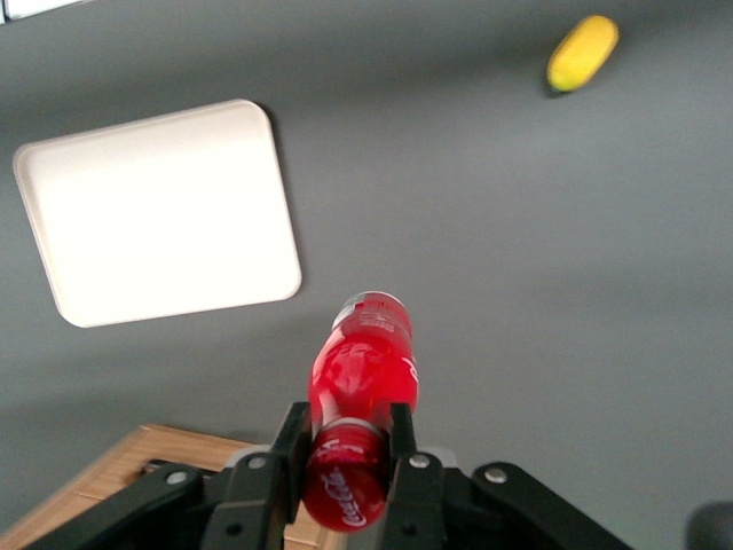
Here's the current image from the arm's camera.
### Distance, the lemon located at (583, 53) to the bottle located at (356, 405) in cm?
49.1 centimeters.

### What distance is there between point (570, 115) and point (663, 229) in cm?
18.6 centimeters.

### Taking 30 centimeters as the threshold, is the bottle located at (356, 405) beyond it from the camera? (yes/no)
No.

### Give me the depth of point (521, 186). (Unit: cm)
55.3 centimeters.

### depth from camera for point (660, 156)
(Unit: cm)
53.1 centimeters.

